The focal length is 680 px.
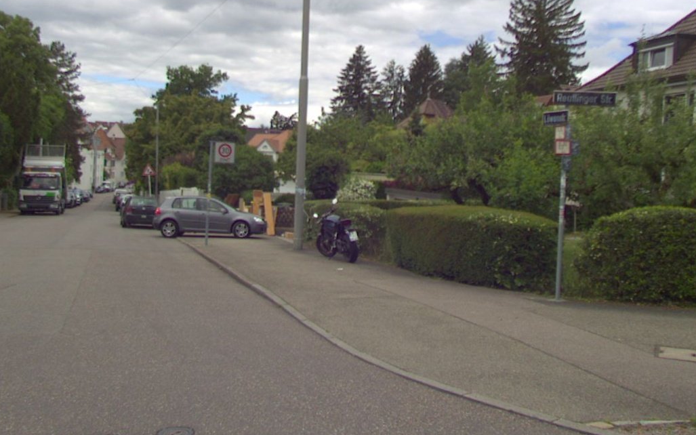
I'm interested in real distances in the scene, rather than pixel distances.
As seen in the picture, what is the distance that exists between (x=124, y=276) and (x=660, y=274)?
826cm

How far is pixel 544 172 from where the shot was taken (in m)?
14.3

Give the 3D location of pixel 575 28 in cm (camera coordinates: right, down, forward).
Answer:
(2647, -2161, 7958)

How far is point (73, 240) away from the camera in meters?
19.6

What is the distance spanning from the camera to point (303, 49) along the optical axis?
59.1ft

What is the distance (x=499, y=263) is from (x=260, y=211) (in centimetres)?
1789

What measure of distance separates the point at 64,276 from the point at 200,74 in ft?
212

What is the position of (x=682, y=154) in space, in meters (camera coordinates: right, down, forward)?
(5.69, -1.07, 11.91)

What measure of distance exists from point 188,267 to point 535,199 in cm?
729

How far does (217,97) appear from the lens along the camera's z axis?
247 ft

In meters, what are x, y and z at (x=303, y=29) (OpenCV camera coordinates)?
(-1.21, -4.94, 17.94)

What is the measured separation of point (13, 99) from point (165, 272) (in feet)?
105

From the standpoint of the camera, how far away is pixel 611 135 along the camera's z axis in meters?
11.9

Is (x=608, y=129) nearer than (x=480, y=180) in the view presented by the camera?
Yes

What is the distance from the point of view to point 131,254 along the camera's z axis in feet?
52.4

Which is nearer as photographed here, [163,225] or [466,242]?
[466,242]

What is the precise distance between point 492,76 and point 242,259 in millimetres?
64249

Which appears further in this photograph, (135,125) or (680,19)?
(135,125)

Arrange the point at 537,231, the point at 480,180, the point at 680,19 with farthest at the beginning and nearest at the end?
1. the point at 680,19
2. the point at 480,180
3. the point at 537,231

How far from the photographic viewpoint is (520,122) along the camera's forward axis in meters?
17.2

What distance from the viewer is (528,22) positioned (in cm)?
7955

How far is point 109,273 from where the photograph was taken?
11.6 meters

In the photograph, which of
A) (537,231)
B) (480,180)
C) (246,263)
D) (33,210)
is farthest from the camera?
(33,210)
